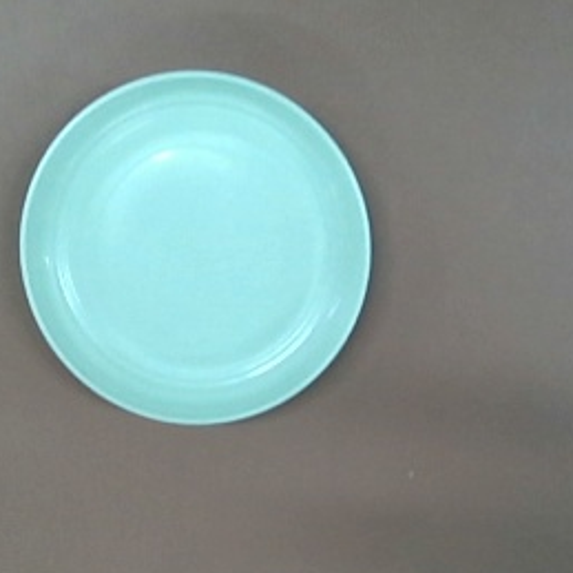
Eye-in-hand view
1. Guess how far the blue plate is from the lens. Give it in millimetres.
Somewhere near 502 mm.
2. Give me the width of the blue plate, please. Give it in millimetres.
199 mm or so.
